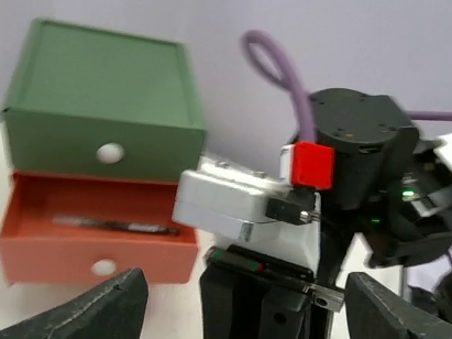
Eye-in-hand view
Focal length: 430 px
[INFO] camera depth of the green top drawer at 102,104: 42.1 centimetres
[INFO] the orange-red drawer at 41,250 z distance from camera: 39.3 centimetres
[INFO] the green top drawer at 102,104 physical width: 18.1 centimetres
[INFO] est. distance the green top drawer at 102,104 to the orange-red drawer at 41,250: 15.2 centimetres
